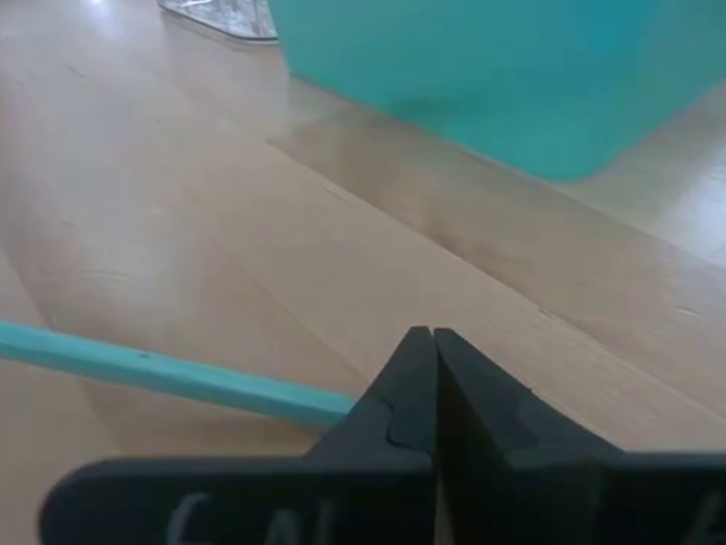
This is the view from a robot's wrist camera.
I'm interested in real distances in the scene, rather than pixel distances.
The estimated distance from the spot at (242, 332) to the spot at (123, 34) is 28 cm.
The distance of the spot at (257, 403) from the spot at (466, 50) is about 13 cm.
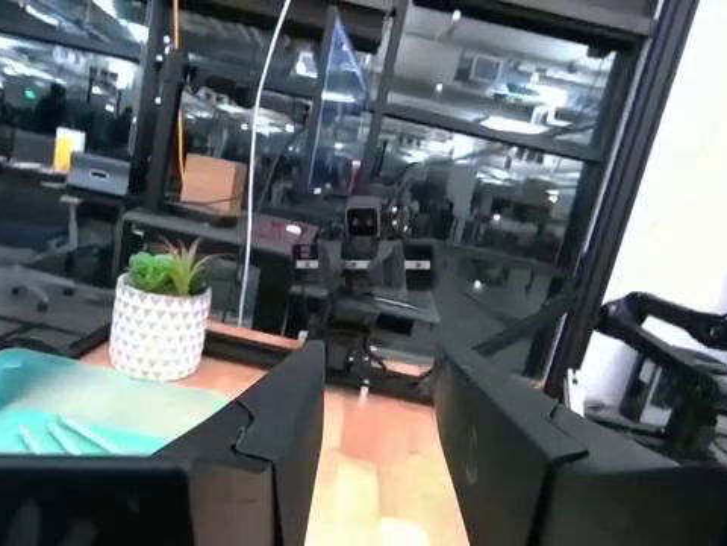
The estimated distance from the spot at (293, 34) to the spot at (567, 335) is 307 cm.
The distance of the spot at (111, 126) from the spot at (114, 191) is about 147 cm.
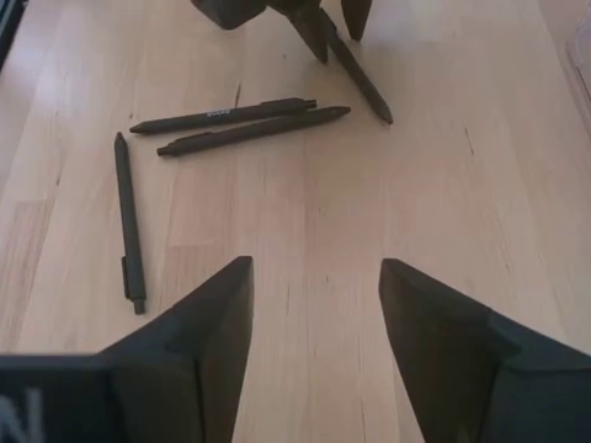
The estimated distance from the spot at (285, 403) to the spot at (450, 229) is 15 cm.
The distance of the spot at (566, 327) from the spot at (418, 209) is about 10 cm.
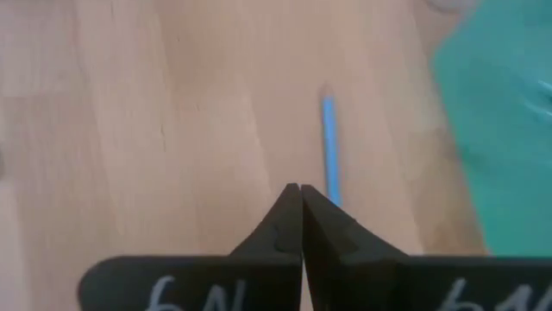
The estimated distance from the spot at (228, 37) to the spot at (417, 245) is 20 cm.
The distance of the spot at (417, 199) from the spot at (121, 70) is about 22 cm.
